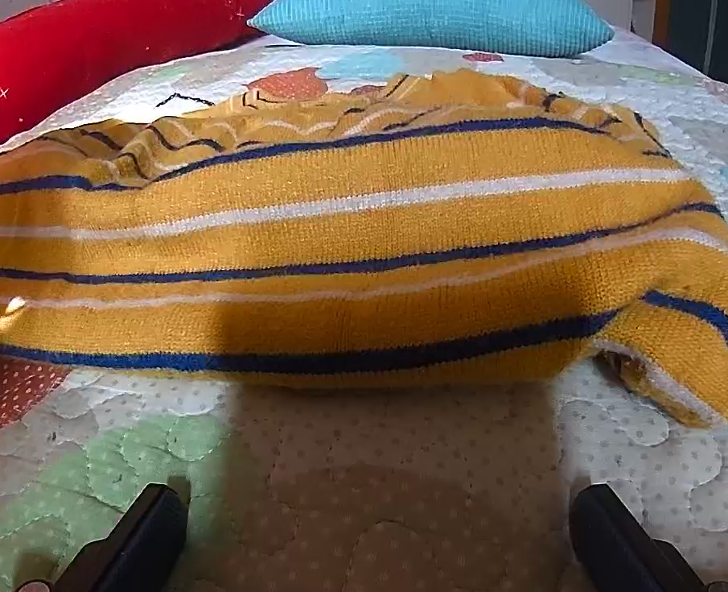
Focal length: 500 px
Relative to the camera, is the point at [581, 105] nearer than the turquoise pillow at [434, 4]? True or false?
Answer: true
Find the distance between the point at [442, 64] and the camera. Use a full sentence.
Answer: From where the picture was taken, the point at [442, 64] is about 45 centimetres away.
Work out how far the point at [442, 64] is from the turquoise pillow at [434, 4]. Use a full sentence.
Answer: In the real scene, the point at [442, 64] and the turquoise pillow at [434, 4] are separated by 13 centimetres, point to point.
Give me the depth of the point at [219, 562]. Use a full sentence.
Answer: The depth of the point at [219, 562] is 9 centimetres.
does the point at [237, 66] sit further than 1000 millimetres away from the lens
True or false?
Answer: false
